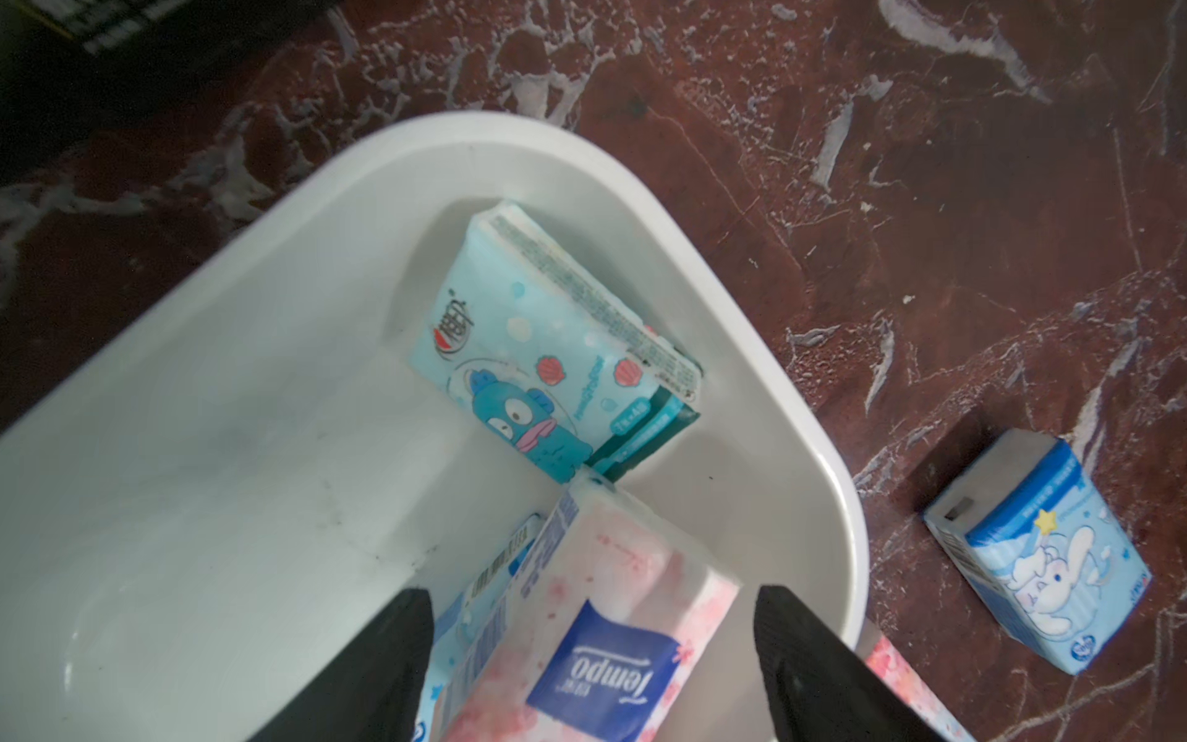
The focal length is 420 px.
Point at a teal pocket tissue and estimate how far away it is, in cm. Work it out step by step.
Position in the image: (533, 346)
Endpoints: (449, 272), (650, 452)
Span in the image = √((650 - 449)² + (452 - 272)²) = 270 px
Actual span ≈ 6.9 cm
Distance = focal length · actual span / span in the image = 420 · 6.9 / 270 = 10.7 cm
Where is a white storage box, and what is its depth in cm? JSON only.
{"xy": [245, 477], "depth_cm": 14.0}
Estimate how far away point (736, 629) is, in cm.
12.6
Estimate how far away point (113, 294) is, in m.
0.136
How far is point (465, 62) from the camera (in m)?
0.146
